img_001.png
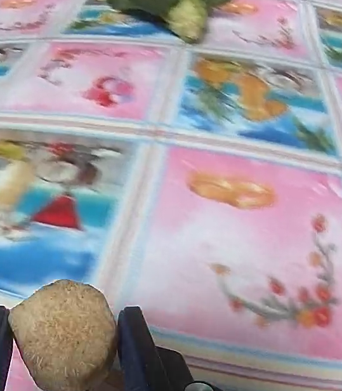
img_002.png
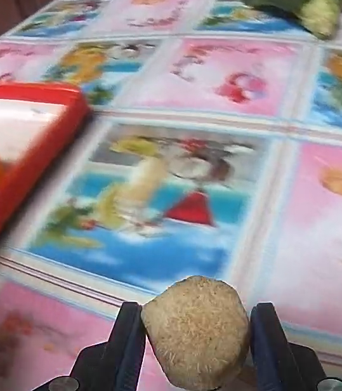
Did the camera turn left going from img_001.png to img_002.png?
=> Yes
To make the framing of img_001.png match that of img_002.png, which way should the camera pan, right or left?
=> Left
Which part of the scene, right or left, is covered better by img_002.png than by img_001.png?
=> Left
